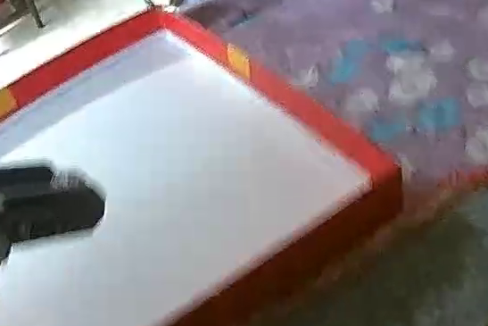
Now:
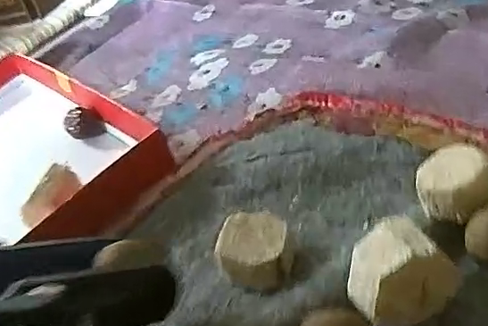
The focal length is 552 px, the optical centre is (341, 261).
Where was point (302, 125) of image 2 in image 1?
out of view
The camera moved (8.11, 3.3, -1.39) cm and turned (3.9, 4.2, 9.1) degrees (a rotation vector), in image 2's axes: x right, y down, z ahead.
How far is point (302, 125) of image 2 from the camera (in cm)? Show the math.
Match in image 1: out of view, so can't triangulate
Depth ≈ 23.7 cm
